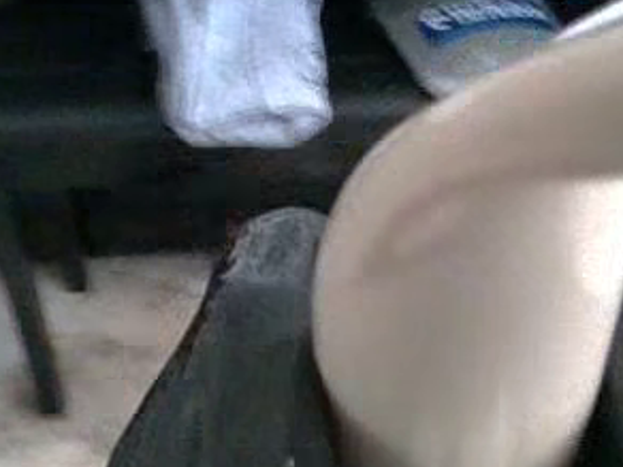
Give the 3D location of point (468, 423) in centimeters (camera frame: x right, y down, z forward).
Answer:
(1.1, 1.3, 6.1)

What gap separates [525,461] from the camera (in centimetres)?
6.5

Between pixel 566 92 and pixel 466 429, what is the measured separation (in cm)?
2.6

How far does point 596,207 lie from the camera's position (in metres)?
0.067

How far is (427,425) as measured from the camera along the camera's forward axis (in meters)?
0.062

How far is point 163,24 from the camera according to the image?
0.847 metres

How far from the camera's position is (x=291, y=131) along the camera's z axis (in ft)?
2.624

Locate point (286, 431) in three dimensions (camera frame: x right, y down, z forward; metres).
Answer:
(-0.002, 0.014, 0.059)

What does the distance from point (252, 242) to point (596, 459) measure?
0.111 ft

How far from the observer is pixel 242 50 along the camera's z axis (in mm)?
812

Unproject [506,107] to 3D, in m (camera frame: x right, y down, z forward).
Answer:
(0.015, -0.010, 0.067)

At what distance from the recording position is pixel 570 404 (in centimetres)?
6.2

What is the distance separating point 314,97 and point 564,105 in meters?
0.737

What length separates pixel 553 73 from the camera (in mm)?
66

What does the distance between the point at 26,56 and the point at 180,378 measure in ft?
2.965

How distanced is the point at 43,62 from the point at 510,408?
0.896 metres

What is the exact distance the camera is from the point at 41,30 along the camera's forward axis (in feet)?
3.082

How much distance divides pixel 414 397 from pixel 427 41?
83.9 centimetres
